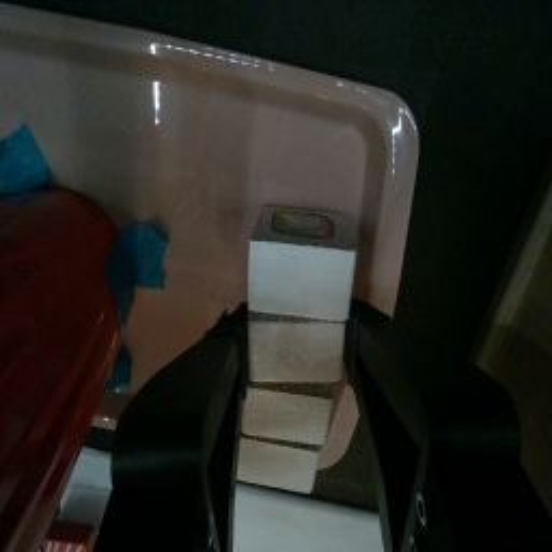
Give me the range from the camera to the tan-pink board at (238, 108). Give it in centimetres. Tell me briefly.
=> The depth is 13.7 cm.
What depth would a depth sensor at the camera report for the white sushi roll at (302, 270), in centimetres? Tell me briefly.
=> It's 11.9 cm away.
Distance of the surface at (546, 281) from the lens, in centimetres? Tell me briefly.
=> 13.6 cm or so.
Camera-to-surface at (83, 369) range, in centimetres? Tell me briefly.
=> Roughly 11.1 cm.
Checking: how far is the white sushi roll at (302, 270) from the surface at (434, 177), in centimetres? Tell me briefly.
=> The distance is about 6.8 cm.
i need the depth for the surface at (494, 231)
Give it in centimetres. Tell me briefly.
=> The surface at (494, 231) sits about 14.5 cm away.
If I'm looking through this camera, how far away is the surface at (72, 505), in centimetres? Tell me briefly.
=> It's about 19.6 cm away.
